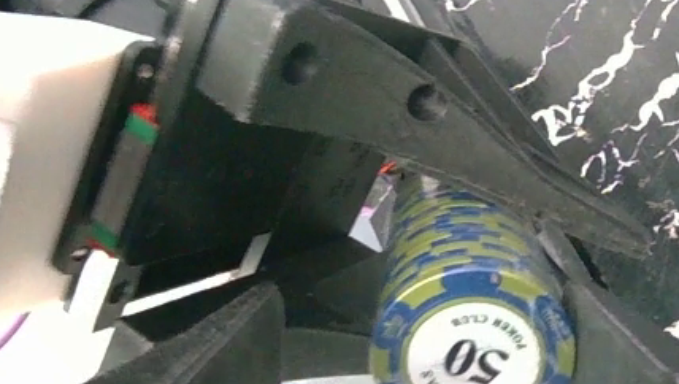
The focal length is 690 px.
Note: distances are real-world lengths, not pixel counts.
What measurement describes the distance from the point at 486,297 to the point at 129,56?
0.078 metres

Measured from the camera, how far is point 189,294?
16.5 centimetres

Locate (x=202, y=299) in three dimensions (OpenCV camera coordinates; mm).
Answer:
(-30, 24, 162)

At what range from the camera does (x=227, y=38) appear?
12.1 centimetres

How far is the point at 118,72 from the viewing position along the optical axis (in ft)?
0.428

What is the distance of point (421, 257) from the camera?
138mm

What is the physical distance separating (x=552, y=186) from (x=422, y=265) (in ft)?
0.146

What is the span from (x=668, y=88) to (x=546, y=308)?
23.8 centimetres

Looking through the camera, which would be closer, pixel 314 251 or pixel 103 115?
pixel 103 115

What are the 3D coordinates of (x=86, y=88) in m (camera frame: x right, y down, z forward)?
(-0.042, -0.018, 0.124)

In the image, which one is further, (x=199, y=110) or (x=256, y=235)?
(x=256, y=235)

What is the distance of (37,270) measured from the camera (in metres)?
0.141

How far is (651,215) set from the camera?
1.064ft

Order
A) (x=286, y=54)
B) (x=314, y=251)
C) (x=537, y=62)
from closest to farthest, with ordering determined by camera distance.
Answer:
(x=286, y=54), (x=314, y=251), (x=537, y=62)

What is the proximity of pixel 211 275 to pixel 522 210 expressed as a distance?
0.077 m

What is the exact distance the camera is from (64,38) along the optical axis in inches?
4.72

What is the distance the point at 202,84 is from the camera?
125 millimetres

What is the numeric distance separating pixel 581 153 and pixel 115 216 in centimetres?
28.7

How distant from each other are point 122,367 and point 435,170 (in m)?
0.077

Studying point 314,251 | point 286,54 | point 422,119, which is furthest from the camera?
point 314,251

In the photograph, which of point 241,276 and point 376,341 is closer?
point 376,341

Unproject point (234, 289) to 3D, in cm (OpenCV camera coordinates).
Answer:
(-2.5, 2.3, 17.0)

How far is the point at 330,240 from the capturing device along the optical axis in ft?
0.697
